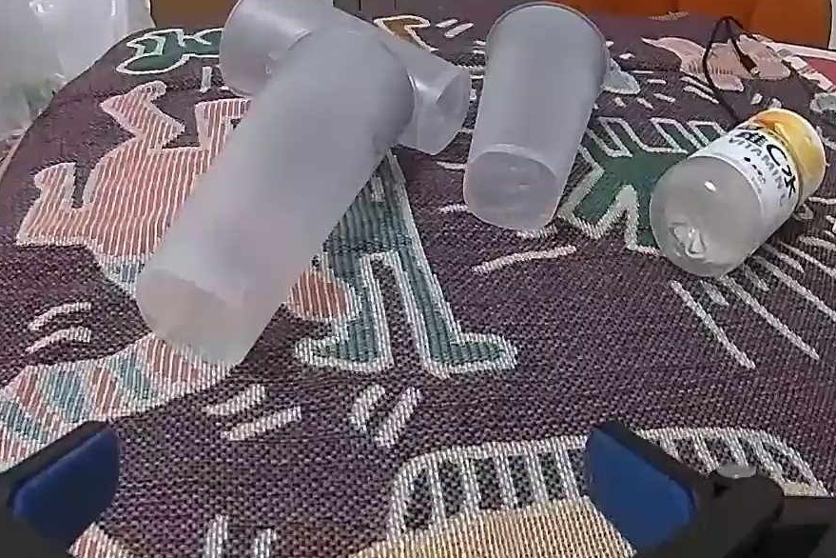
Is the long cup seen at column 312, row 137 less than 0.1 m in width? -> Yes.
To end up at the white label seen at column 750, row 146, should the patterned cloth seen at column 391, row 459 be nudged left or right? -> Right.
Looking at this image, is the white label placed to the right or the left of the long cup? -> Right.
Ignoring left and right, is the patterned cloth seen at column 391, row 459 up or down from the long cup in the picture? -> Down.
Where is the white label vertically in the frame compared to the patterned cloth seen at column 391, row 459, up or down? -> Up.
